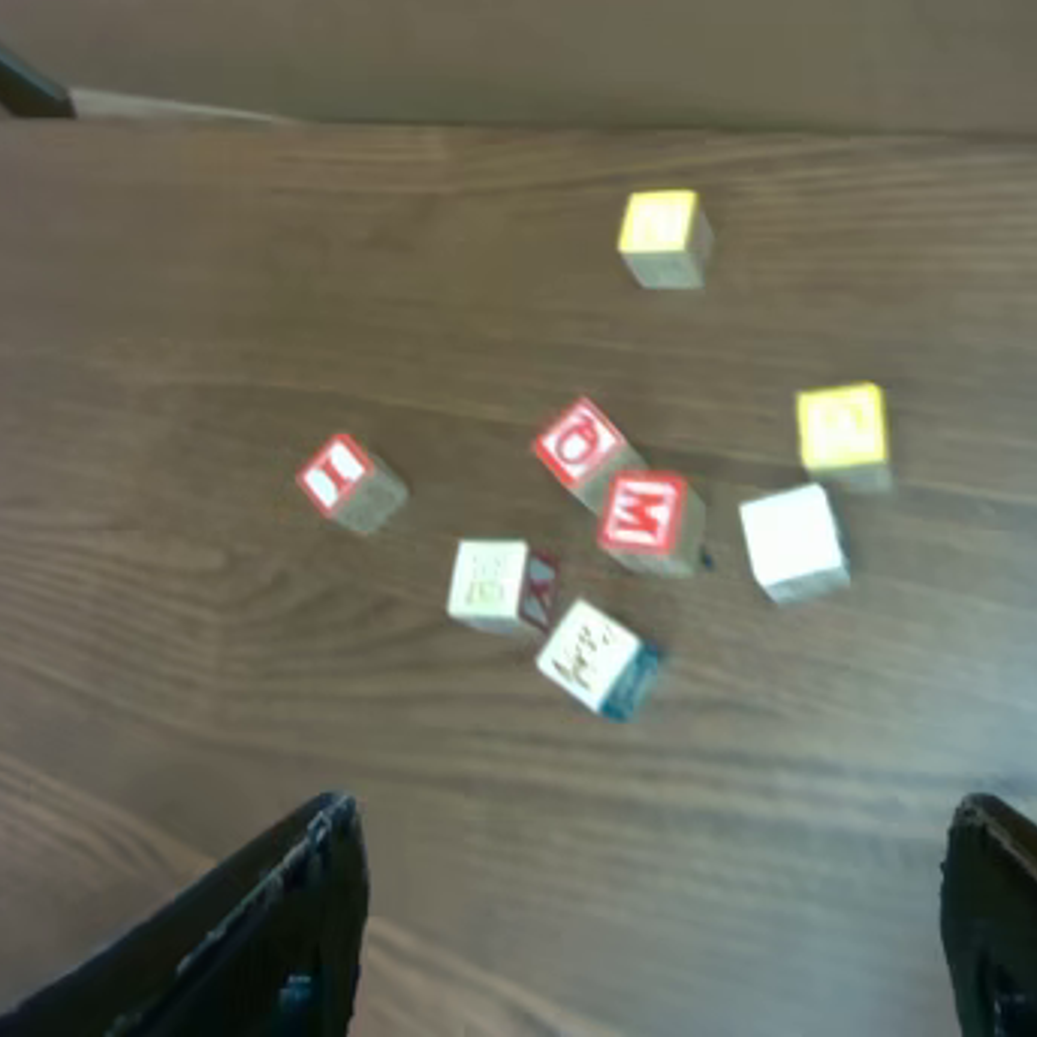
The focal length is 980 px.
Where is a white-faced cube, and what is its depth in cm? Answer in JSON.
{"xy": [794, 544], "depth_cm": 34.0}
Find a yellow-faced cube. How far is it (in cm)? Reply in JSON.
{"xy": [667, 227], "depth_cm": 41.1}
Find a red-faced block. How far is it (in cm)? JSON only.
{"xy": [586, 450], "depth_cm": 38.3}
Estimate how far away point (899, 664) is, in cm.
34.2
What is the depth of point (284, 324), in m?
0.512
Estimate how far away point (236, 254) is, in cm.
54.6
